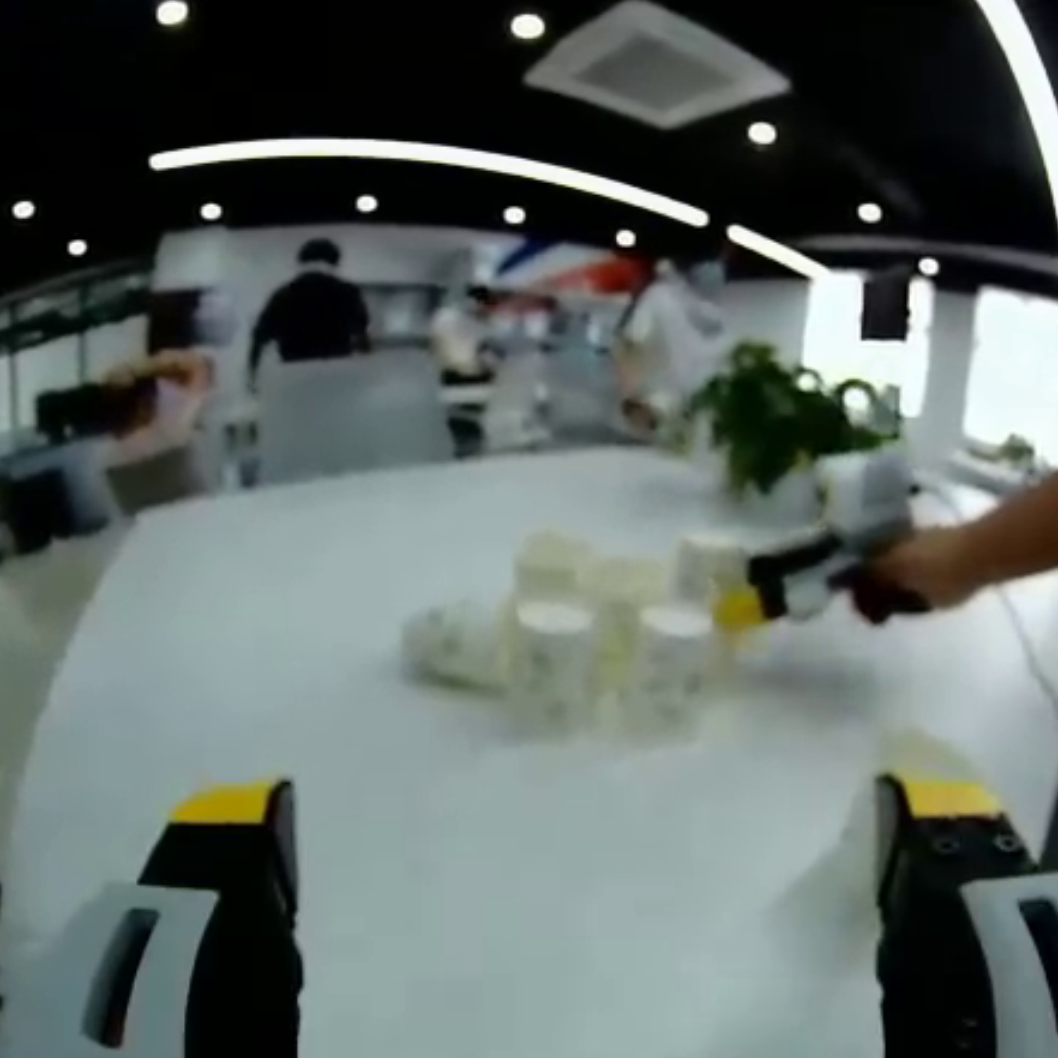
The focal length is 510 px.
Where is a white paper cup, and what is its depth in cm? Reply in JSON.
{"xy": [550, 665], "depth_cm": 31.9}
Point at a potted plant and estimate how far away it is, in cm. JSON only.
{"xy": [773, 418], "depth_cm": 73.2}
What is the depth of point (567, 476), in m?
1.06
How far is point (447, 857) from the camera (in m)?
0.24
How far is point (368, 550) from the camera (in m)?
0.63
